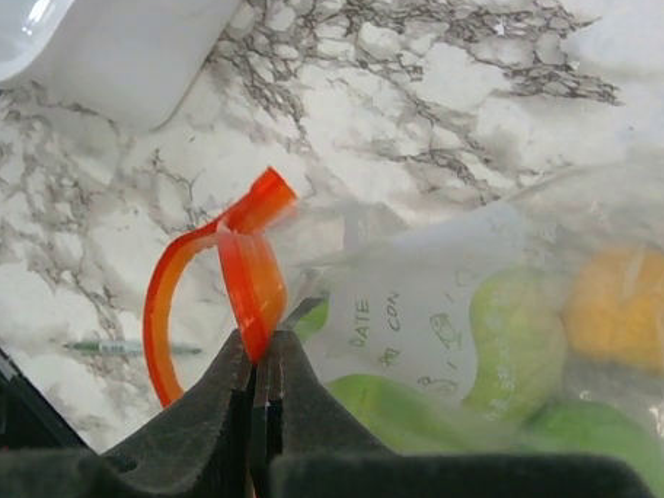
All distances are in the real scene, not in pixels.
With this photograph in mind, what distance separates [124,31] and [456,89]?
22.8 cm

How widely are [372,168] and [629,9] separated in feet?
0.577

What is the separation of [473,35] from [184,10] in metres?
0.210

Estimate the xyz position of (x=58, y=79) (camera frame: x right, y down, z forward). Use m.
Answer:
(-0.183, -0.114, 0.414)

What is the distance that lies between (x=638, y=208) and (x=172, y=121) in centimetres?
35.0

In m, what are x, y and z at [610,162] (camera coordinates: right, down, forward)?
(0.154, -0.048, 0.360)

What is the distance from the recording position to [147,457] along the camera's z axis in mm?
73

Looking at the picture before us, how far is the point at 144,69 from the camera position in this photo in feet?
1.515

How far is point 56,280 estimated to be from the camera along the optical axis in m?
0.525

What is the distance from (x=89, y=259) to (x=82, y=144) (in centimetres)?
11.5

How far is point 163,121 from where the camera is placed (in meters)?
0.510

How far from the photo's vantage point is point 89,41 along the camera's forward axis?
408 mm

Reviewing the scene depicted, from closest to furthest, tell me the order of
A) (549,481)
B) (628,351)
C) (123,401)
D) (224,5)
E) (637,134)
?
(549,481) → (628,351) → (637,134) → (123,401) → (224,5)

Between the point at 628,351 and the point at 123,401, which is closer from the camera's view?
the point at 628,351

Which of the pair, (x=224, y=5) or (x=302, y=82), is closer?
(x=302, y=82)

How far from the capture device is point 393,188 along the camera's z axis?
0.412 meters

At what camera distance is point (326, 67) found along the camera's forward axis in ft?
1.515

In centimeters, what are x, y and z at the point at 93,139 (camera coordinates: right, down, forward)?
(-21.2, -9.8, 55.2)

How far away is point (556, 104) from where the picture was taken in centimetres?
38.2

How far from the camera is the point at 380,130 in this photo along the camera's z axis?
0.428 meters

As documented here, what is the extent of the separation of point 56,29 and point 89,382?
0.851 feet

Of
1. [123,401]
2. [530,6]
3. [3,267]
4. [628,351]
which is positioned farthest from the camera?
[3,267]
